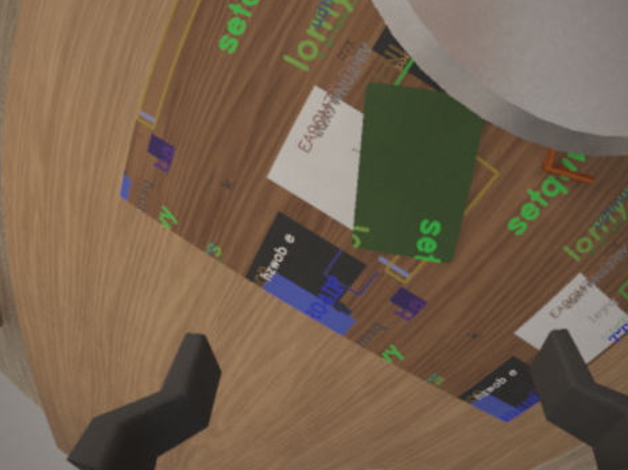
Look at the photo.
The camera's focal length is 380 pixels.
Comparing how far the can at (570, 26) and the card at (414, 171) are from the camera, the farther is the card.
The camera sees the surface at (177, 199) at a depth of 0.219 metres.
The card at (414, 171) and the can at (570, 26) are 0.138 metres apart.
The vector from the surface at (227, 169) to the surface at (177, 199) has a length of 0.043 metres.
